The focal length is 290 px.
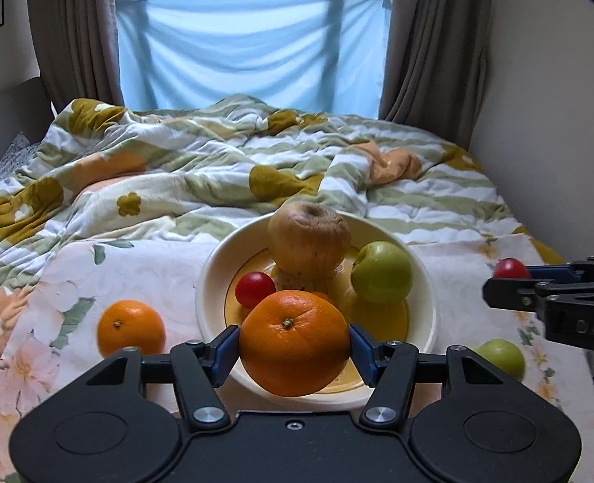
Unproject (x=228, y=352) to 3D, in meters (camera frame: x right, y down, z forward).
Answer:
(-0.029, 0.047, 0.116)

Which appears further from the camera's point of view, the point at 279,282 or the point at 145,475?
the point at 279,282

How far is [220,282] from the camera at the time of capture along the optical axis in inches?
9.66

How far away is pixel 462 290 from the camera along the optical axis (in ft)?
0.899

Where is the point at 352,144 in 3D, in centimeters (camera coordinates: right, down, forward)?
(17.6, -31.2, 88.4)

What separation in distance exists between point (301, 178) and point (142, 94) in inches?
44.92

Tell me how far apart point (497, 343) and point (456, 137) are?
1304 mm

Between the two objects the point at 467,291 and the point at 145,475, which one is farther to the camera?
the point at 467,291

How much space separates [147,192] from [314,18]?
3.588ft

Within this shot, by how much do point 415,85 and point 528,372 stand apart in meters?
1.248

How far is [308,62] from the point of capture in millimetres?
1201

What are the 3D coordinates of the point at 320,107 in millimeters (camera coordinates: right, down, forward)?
(117, -672, 1353)

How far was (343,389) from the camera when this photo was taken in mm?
188

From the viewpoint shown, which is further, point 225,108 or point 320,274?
point 225,108

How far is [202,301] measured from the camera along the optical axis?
21.1 cm

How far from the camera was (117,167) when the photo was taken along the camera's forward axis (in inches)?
27.52

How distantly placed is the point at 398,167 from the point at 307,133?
33.9cm

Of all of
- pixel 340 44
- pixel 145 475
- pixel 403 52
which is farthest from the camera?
pixel 340 44

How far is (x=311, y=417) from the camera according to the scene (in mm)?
59

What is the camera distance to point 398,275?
8.90 inches

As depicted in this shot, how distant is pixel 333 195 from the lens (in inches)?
23.21

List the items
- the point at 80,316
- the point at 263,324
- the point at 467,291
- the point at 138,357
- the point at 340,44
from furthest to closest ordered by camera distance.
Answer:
the point at 340,44
the point at 467,291
the point at 80,316
the point at 263,324
the point at 138,357

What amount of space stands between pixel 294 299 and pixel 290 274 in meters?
0.117
